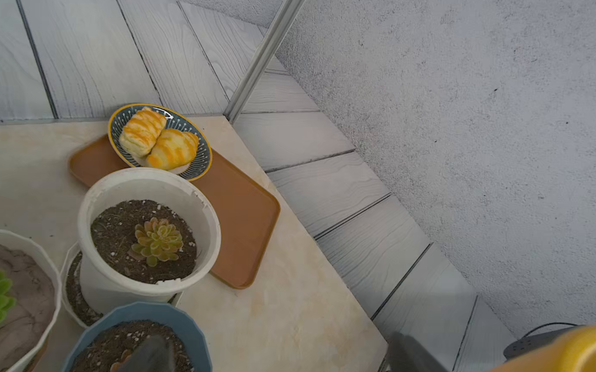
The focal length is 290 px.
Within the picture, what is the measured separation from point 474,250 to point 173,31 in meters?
0.735

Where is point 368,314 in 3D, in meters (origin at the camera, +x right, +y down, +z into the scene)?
(0.173, 0.302, 0.756)

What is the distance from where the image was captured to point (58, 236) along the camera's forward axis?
383 millimetres

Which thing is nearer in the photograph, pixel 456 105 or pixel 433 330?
pixel 456 105

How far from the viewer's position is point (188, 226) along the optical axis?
0.404m

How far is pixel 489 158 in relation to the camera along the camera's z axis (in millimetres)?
576

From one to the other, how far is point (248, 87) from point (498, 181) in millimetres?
593

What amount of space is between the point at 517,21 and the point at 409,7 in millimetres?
178

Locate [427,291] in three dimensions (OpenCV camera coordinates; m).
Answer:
(0.286, 0.222, 0.687)

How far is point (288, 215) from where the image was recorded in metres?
0.744

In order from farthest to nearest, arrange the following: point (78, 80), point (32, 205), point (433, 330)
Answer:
1. point (433, 330)
2. point (78, 80)
3. point (32, 205)

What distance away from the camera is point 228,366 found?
440 millimetres

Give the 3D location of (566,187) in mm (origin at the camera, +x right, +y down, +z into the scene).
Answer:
(446, 1, 529)

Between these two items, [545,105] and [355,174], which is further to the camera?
[355,174]

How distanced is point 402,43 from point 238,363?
63.5cm

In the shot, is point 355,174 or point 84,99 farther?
point 355,174

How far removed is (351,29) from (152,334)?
65.5 cm

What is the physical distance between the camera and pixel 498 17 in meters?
0.524

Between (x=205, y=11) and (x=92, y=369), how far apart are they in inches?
23.27

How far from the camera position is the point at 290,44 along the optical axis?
73.3 cm

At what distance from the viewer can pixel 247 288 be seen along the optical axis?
53.9 cm

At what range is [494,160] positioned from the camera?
22.57 inches

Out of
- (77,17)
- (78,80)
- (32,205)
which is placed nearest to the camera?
(32,205)
